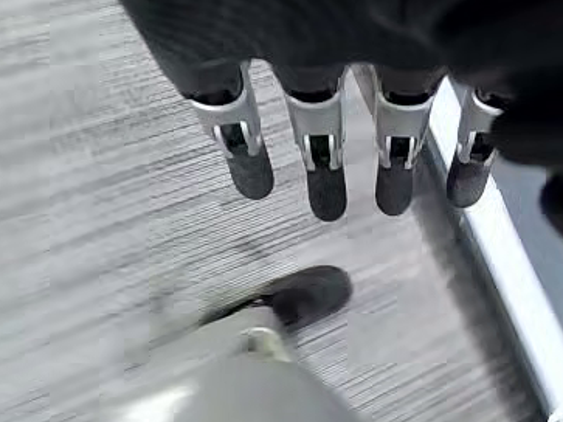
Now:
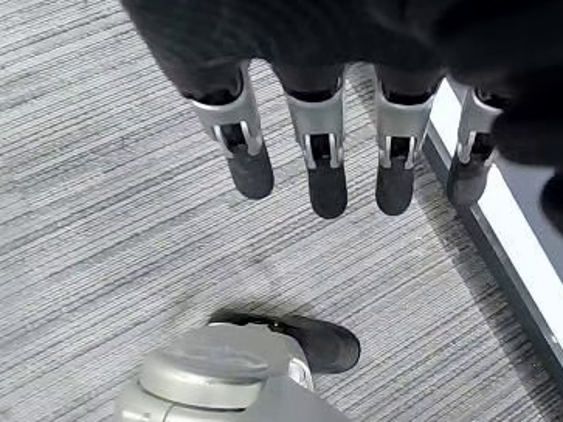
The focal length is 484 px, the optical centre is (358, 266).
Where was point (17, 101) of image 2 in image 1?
[12, 69]
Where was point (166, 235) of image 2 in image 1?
[150, 226]
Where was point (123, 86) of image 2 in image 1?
[123, 66]
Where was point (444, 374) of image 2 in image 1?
[426, 400]
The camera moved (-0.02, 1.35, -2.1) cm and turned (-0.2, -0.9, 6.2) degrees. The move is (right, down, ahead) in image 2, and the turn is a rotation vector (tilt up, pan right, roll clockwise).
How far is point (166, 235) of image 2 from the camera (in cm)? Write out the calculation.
In image 1: (150, 226)
Lens distortion: small
With the camera's turn undone = (150, 226) rotated by (0.2, 0.9, -6.2) degrees = (156, 247)
Shift in y = 247 − 235 = 12 px
Pixels from centre = 247 − 266 = -19 px
Depth = (focal length × move down − pixels from centre × move ahead) ÷ shift = (484 × 1.35 − (-19) × (-2.1)) ÷ 12 = (653.4 − 39.9) ÷ 12 = 613.5 ÷ 12 = 51.1 cm
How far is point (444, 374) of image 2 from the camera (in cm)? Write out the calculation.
In image 1: (426, 400)
Lens distortion: small
With the camera's turn undone = (426, 400) rotated by (0.2, 0.9, -6.2) degrees = (448, 390)
Shift in y = 390 − 374 = 16 px
Pixels from centre = 390 − 266 = 124 px
Depth = (focal length × move down − pixels from centre × move ahead) ÷ shift = (484 × 1.35 − 124 × (-2.1)) ÷ 16 = (653.4 − (-260.4)) ÷ 16 = 913.8 ÷ 16 = 57.1 cm
